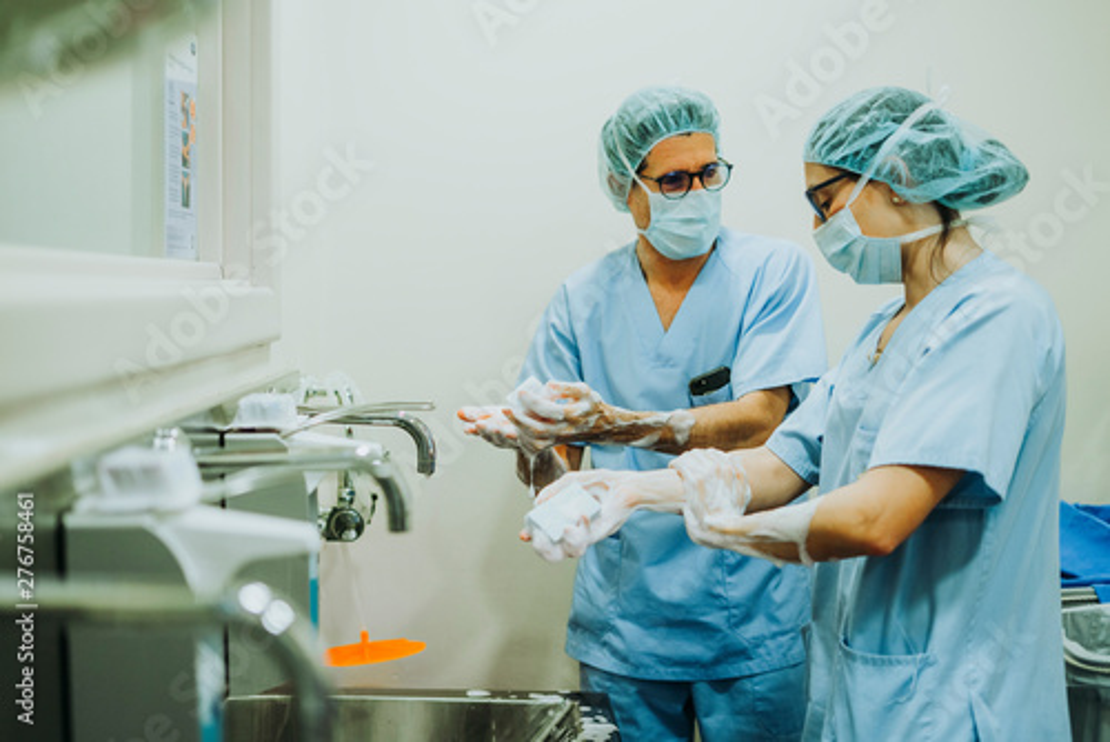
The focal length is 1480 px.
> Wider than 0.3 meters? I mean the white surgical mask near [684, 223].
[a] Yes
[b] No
[b]
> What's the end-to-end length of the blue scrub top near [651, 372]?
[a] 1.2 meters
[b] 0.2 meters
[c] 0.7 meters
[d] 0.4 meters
[c]
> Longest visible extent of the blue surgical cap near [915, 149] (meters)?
0.3 meters.
